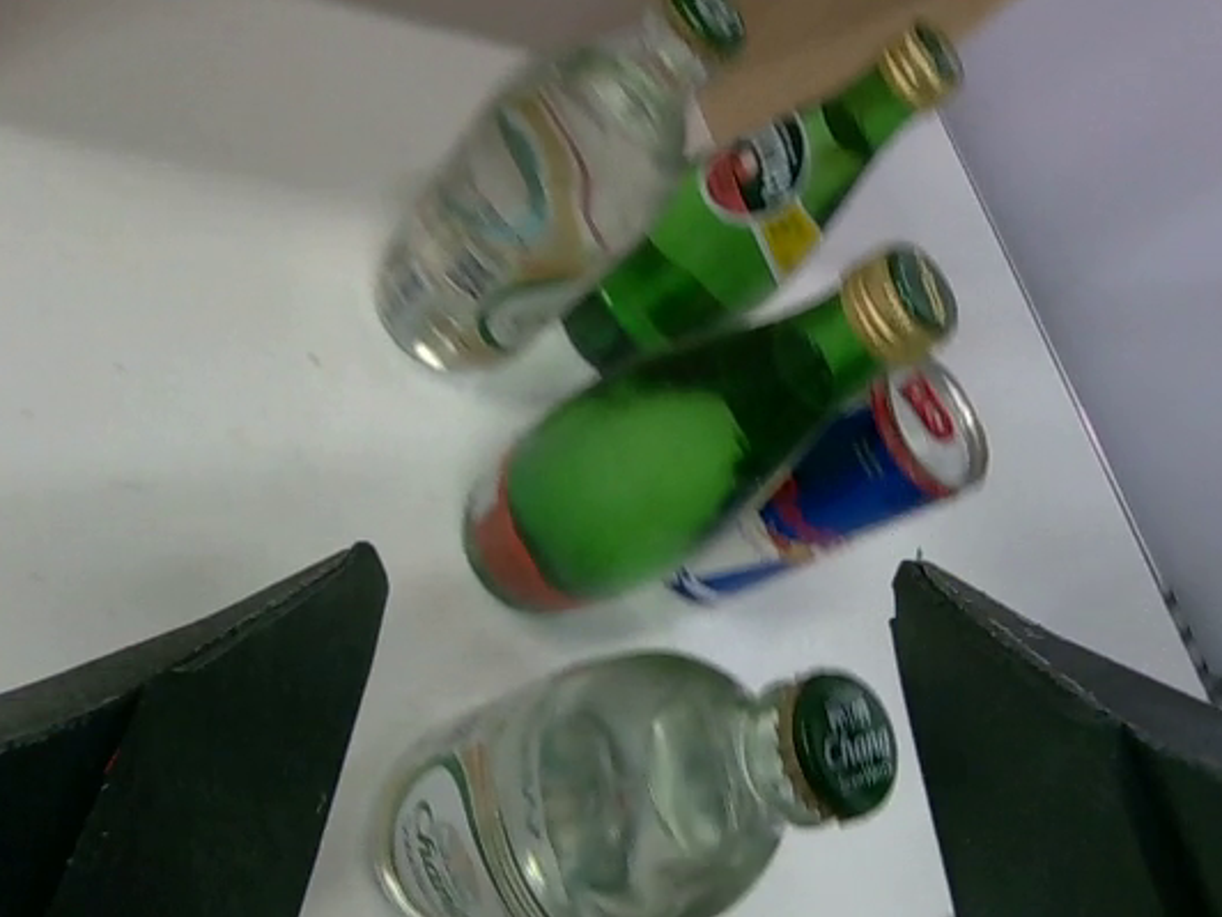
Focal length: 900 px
**Quick one: is the green bottle at [639, 467] under 3 in wide?**
Yep

**hey which is further back, the green bottle at [639, 467] or the green cap at [839, 743]**
green bottle

**distance from camera to the can at [910, 449]? [inches] Just the number.**
11.4

